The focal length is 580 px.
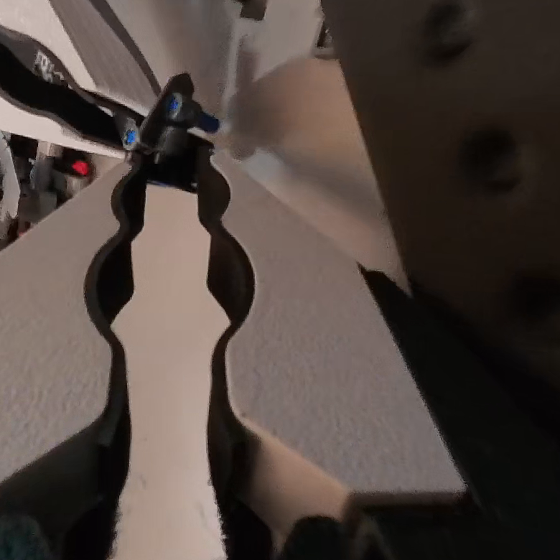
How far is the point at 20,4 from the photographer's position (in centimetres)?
12.0

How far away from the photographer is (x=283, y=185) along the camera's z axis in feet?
0.491

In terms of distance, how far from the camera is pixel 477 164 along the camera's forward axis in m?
0.093

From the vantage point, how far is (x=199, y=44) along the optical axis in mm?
167

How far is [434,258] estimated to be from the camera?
10.2 centimetres
